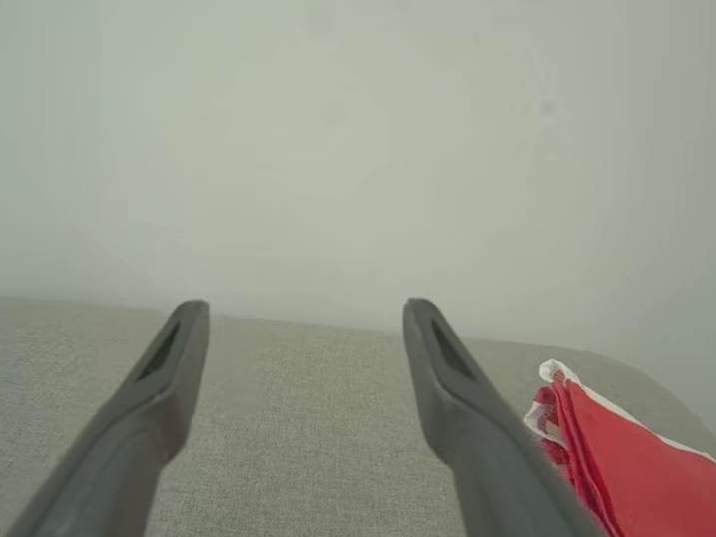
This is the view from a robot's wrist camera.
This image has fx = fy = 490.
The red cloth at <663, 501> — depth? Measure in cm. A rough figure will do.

24 cm

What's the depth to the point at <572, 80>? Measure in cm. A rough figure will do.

49 cm

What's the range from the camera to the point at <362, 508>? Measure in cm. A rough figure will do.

26 cm

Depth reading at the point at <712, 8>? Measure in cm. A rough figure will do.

47 cm

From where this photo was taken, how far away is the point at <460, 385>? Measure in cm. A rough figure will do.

8 cm

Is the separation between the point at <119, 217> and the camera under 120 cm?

yep

